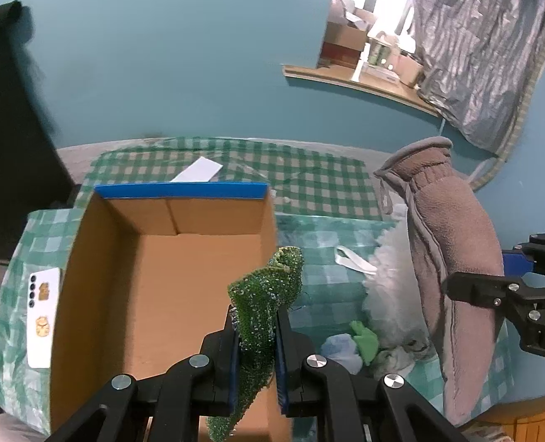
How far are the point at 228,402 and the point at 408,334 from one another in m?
0.288

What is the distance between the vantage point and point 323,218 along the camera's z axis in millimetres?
420

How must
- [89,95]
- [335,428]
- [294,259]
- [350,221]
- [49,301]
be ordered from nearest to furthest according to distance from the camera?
[335,428] < [294,259] < [49,301] < [350,221] < [89,95]

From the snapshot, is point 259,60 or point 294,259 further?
point 259,60

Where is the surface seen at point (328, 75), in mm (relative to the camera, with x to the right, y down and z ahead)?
(189, -476, 719)

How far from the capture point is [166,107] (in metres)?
0.807

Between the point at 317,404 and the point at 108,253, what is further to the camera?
the point at 108,253

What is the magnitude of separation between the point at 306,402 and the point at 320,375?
10 mm

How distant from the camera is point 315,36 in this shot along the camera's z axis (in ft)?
2.038

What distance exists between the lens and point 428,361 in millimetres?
297

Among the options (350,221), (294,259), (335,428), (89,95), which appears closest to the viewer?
(335,428)

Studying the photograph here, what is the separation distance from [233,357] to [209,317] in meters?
0.244

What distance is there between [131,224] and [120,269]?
69 mm

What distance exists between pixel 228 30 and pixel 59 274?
75.2 centimetres

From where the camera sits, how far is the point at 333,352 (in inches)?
10.58

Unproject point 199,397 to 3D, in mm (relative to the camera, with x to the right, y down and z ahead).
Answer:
(-21, 51, 59)

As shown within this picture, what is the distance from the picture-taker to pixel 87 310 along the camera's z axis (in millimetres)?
235

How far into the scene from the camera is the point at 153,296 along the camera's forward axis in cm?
30.2

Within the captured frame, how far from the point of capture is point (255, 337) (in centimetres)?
9.1

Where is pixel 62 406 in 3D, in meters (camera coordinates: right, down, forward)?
(-0.214, 0.185, 0.138)

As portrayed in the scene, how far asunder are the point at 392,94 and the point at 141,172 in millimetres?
970

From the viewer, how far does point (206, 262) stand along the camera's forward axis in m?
0.344
